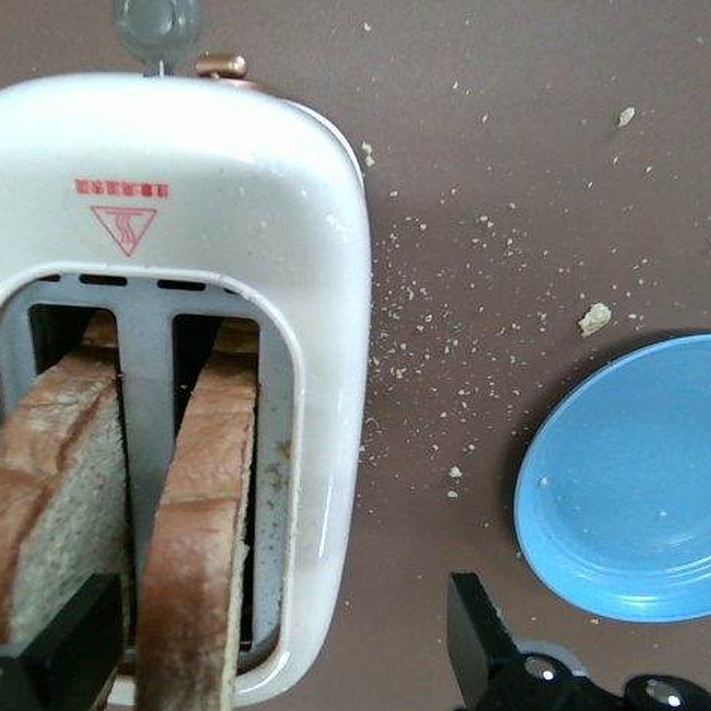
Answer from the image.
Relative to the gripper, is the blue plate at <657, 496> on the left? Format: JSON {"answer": false}
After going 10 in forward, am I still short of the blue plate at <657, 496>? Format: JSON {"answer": false}
